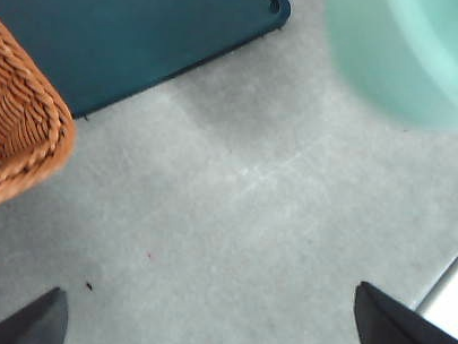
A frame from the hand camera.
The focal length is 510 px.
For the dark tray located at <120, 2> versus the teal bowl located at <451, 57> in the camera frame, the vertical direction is up.
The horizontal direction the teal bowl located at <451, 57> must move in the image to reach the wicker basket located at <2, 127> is left.
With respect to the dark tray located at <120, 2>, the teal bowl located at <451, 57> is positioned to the right in the frame.
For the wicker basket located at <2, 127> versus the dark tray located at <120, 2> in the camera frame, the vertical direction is down.
